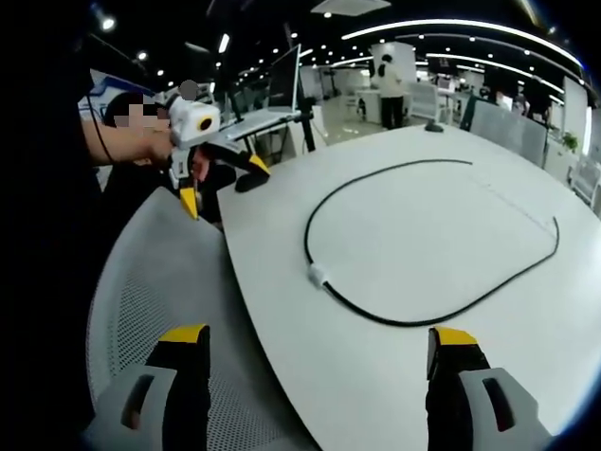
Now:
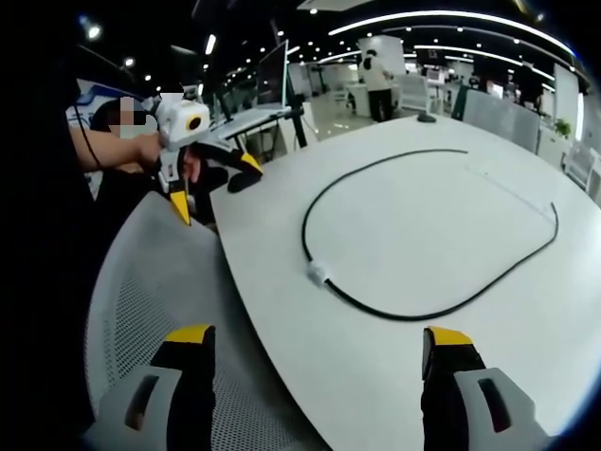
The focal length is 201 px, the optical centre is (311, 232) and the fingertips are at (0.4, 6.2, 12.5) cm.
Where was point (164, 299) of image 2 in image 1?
[167, 295]
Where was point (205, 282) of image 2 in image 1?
[208, 279]
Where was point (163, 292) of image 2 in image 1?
[167, 288]
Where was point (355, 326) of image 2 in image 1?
[353, 330]
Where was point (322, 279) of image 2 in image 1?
[321, 282]
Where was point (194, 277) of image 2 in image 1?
[198, 273]
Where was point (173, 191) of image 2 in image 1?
[183, 187]
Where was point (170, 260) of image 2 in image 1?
[175, 255]
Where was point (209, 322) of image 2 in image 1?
[205, 321]
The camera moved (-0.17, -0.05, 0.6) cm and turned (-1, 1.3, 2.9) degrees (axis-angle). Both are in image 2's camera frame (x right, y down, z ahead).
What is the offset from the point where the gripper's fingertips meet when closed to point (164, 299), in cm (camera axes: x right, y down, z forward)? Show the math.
In image 1: (167, 295)
Lens distortion: too large to triangulate
Depth ~ 19.1 cm
Right of the camera ~ -18.4 cm
Down from the camera ~ 8.4 cm
Offset = (right, down, depth) - fingertips = (-18.4, 8.4, 19.1) - (0.4, 6.2, 12.5) = (-18.8, 2.2, 6.6) cm
Between the fingers? no
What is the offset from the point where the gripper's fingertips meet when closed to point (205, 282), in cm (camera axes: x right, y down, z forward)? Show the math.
In image 1: (208, 279)
Lens distortion: too large to triangulate
Depth ~ 27.2 cm
Right of the camera ~ -16.4 cm
Down from the camera ~ 7.7 cm
Offset = (right, down, depth) - fingertips = (-16.4, 7.7, 27.2) - (0.4, 6.2, 12.5) = (-16.8, 1.5, 14.7) cm
Between the fingers? no
